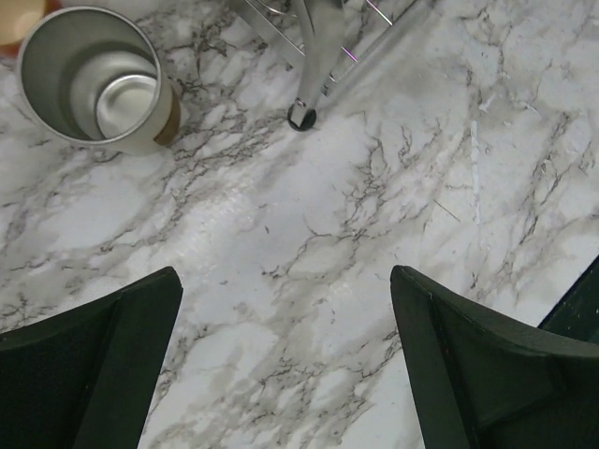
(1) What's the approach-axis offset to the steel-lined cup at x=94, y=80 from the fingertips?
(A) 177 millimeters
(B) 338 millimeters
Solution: A
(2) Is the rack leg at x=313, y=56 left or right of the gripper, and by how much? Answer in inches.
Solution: right 0.5 inches
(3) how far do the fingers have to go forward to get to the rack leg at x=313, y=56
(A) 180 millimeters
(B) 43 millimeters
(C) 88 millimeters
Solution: C
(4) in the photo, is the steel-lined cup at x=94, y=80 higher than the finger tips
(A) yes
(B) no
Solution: A
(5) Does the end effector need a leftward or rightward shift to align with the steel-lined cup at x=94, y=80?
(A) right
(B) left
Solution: B
